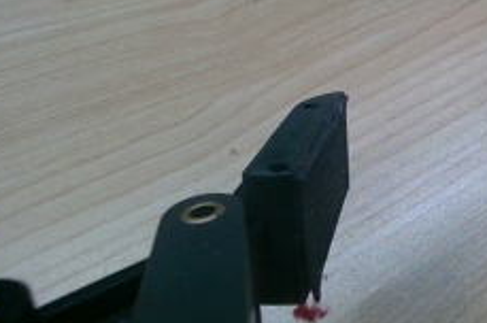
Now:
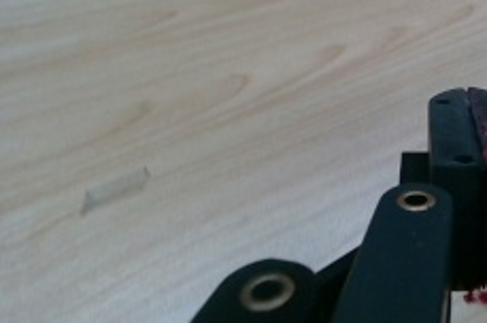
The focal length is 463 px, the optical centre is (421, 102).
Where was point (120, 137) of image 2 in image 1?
out of view
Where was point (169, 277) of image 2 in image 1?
[335, 31]
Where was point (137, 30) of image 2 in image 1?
out of view
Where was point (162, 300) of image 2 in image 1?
[335, 42]
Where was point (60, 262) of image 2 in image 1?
[250, 26]
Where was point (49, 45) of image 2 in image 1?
out of view
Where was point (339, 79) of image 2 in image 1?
out of view
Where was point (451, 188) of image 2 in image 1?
on the gripper
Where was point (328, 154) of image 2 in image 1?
out of view
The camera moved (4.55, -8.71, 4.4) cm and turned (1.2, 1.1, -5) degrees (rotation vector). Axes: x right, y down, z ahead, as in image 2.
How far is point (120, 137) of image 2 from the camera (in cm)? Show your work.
In image 1: out of view, so can't triangulate
Depth ≈ 18.6 cm
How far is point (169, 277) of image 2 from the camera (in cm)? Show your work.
In image 1: (335, 31)
Lens distortion: small
Without the rotation = (335, 31) rotated by (-1.2, -1.1, 5) degrees = (332, 33)
Shift in y = 33 - 277 = -244 px
Pixels from centre = 33 - 102 = -69 px
Depth = (focal length × move down - pixels from centre × move ahead) / shift = (463 × (-8.71) - (-69) × 4.4) / (-244) = (-4032.73 - (-303.6)) / (-244) = -3729.13 / (-244) = 15.3 cm
